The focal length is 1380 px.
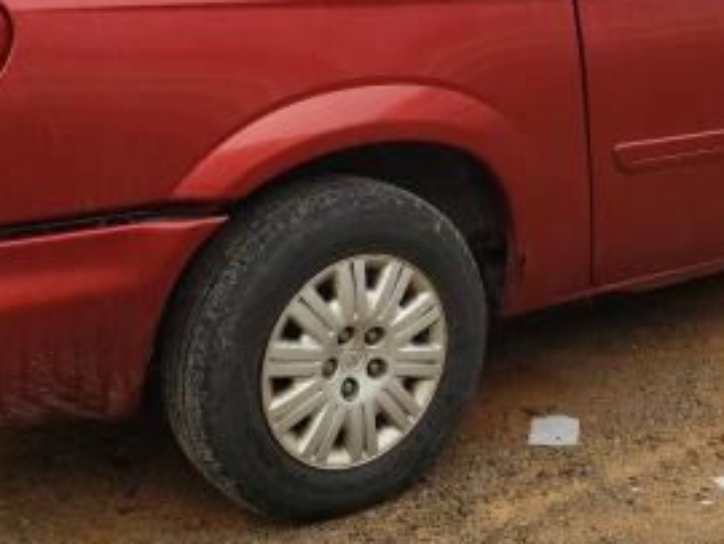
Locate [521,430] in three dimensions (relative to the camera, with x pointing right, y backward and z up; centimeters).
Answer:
(39, -340, -38)

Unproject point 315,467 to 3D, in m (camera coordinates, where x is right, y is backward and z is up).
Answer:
(-0.09, -2.87, -0.39)

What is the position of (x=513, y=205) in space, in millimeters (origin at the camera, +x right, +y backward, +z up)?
(333, -3028, 147)

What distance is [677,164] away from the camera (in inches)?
129

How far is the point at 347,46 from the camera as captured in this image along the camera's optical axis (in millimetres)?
2661

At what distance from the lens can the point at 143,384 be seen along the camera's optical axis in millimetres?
2746

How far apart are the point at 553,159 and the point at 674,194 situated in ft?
1.37

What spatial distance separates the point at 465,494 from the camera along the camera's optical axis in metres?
3.09

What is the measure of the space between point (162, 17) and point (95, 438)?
129cm

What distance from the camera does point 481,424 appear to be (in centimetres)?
343

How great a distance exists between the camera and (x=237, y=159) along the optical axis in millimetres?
2580

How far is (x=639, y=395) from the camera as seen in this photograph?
3.59m

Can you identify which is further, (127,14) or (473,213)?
(473,213)

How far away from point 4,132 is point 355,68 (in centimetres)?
70

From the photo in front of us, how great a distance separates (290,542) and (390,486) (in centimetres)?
24

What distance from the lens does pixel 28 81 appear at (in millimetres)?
2344

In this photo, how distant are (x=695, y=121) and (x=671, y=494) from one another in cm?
87

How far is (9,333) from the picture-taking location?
2.50m

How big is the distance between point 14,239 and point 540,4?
1.20m

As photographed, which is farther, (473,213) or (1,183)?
(473,213)
